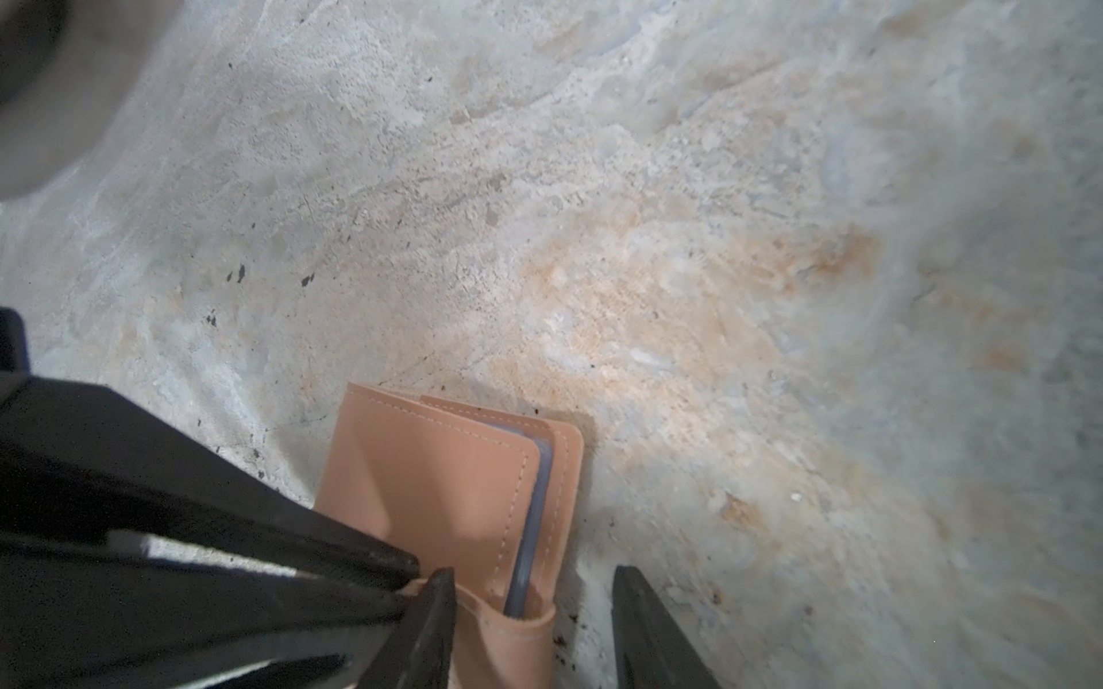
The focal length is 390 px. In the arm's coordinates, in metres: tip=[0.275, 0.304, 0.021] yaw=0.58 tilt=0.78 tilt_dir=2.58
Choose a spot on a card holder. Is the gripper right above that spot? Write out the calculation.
Card holder: at (446, 491)
Spot straight below the gripper: (528, 592)
Error right in the picture ≈ -0.023 m
Error up in the picture ≈ 0.022 m
Picture right, in the arm's axes = (cos(yaw), sin(yaw)) = (cos(0.58), sin(0.58)) = (0.836, 0.548)
Picture up, in the arm's axes = (-sin(yaw), cos(yaw)) = (-0.548, 0.836)
Move = error right × picture right + error up × picture up = -0.023 × (0.836, 0.548) + 0.022 × (-0.548, 0.836) = (-0.031, 0.006) m
Target = tip + move = (0.275, 0.304) + (-0.031, 0.006) = (0.244, 0.310) m
Length of the move = √((-0.031)² + 0.006²) = 0.032 m
Lined up (within 0.02 m)? 0.032 ≥ 0.02, so no
